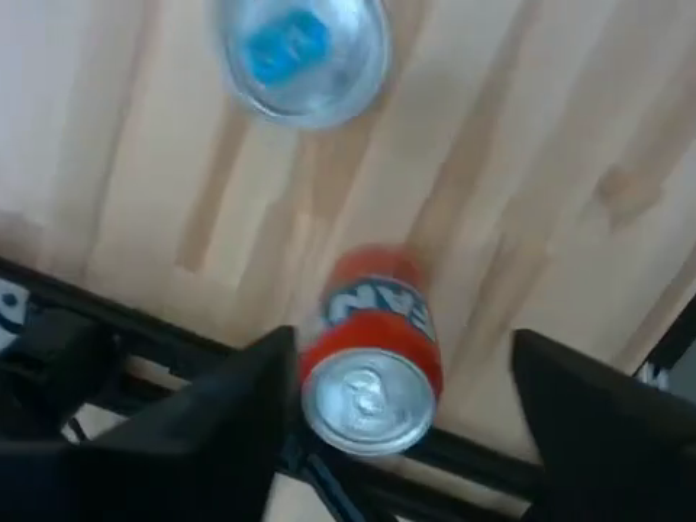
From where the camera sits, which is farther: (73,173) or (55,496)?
(73,173)

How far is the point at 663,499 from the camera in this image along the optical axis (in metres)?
0.059

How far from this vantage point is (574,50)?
255 millimetres

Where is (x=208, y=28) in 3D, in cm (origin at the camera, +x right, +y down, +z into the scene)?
(-7.8, -12.9, 26.3)

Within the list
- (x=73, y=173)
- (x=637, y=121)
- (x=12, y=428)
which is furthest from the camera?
(x=73, y=173)

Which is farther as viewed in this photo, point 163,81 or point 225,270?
point 225,270

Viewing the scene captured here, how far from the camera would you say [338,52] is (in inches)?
5.56

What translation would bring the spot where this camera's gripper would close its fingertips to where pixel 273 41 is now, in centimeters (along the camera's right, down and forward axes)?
(-3.6, -8.5, 3.1)

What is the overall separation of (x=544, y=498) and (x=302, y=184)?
0.951 ft

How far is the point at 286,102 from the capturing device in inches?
5.74

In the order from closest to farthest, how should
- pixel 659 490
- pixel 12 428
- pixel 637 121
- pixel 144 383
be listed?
pixel 659 490 < pixel 12 428 < pixel 637 121 < pixel 144 383

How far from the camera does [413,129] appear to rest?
276 mm

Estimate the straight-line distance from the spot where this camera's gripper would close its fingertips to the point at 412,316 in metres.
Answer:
0.105

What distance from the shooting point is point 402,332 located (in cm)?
19.8

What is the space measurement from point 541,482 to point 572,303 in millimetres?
149

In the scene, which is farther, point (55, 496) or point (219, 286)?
point (219, 286)

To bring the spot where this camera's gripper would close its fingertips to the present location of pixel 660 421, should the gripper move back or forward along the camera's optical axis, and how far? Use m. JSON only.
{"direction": "back", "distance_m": 0.047}

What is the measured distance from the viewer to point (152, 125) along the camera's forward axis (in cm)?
28.4

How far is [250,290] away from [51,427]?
0.135 meters

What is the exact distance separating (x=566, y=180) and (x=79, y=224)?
310 mm

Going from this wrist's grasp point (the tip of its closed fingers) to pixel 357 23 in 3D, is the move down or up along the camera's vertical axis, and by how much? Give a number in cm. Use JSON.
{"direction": "up", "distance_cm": 9.0}

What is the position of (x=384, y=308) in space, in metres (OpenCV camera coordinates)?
(0.017, 0.021, 0.210)

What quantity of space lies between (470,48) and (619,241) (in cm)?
15.3

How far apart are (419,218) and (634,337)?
17.4cm

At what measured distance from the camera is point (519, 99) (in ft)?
0.874

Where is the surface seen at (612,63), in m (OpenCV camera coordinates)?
(0.148, -0.110, 0.256)

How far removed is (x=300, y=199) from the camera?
0.295m
